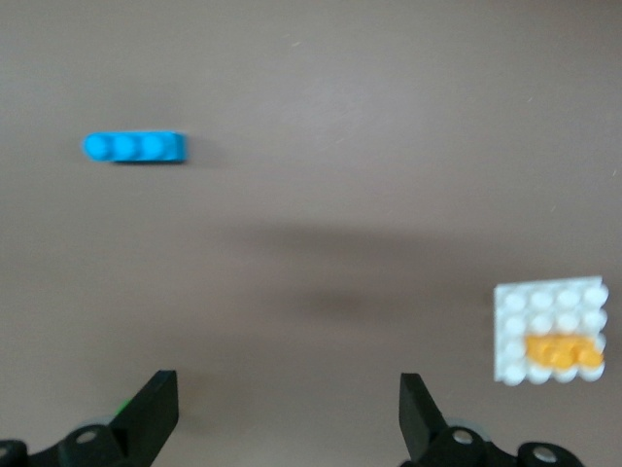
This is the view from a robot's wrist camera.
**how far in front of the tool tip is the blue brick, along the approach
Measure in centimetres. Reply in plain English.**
Depth-wise, along the approach, the blue brick lies in front of the fingers by 25.8cm.

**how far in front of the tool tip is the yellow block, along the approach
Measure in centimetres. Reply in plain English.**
Depth-wise, along the approach, the yellow block lies in front of the fingers by 27.0cm.

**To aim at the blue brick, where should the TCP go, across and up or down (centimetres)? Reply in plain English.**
For the TCP to aim directly at the blue brick, the required in-plane correction is 20.0cm to the left and 14.0cm up.

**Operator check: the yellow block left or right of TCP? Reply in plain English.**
Relative to the end effector, the yellow block falls on the right.

